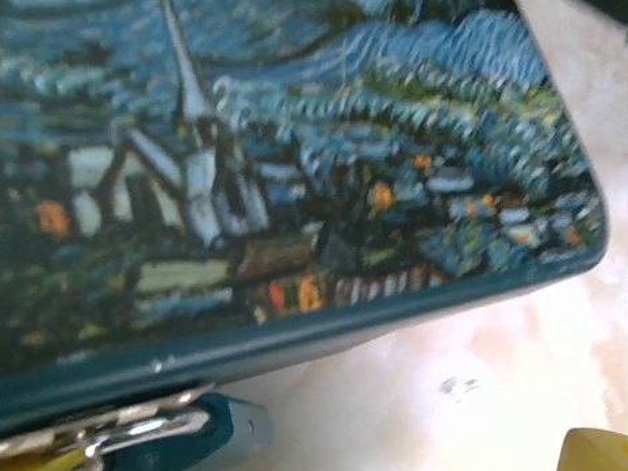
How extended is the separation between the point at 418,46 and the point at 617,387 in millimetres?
177

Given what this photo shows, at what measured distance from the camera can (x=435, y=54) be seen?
80 millimetres

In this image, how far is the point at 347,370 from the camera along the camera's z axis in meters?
0.141

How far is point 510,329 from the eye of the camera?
0.179 m

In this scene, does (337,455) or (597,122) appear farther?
(597,122)

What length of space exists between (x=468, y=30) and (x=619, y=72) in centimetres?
28.4

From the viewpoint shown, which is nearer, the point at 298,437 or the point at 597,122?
the point at 298,437

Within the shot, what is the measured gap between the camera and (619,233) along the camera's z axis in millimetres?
241

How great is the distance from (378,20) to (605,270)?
19.2 centimetres

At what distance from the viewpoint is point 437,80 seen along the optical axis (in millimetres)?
79

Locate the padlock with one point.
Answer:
[161, 441]

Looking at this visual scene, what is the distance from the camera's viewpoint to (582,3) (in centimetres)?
9.1

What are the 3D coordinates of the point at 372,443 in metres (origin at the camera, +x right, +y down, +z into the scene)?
(0.015, 0.054, 0.136)

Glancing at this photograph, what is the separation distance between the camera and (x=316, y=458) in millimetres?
127

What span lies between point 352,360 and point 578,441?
0.221 feet

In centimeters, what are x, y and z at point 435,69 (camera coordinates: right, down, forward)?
(1.8, -2.5, 7.9)

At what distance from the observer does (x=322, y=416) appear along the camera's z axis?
0.132 meters

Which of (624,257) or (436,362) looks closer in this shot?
(436,362)
